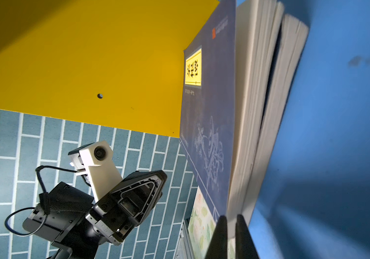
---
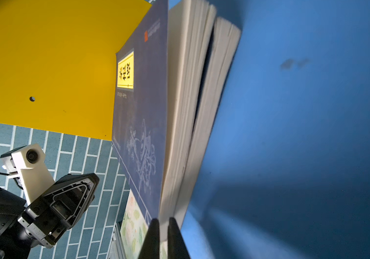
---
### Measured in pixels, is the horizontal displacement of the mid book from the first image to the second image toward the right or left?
left

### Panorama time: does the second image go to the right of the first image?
yes

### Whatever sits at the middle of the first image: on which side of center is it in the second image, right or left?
left

